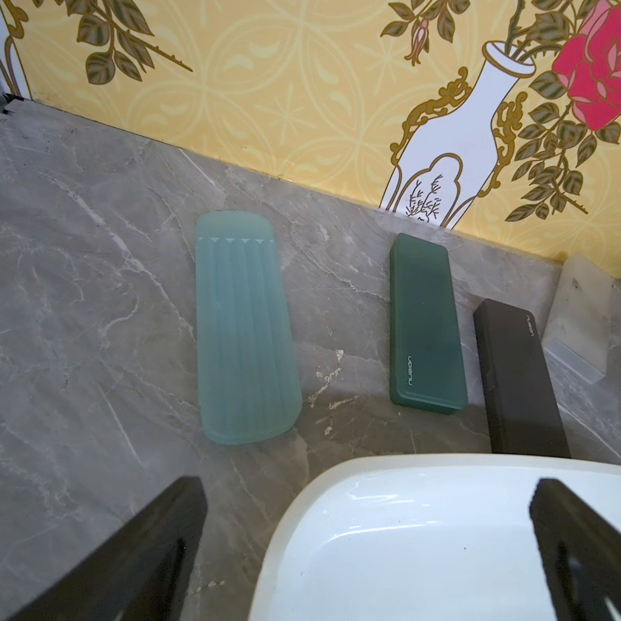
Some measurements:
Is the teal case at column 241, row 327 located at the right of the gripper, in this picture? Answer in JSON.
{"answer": false}
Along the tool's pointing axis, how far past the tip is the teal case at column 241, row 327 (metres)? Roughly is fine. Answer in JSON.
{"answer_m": 0.21}
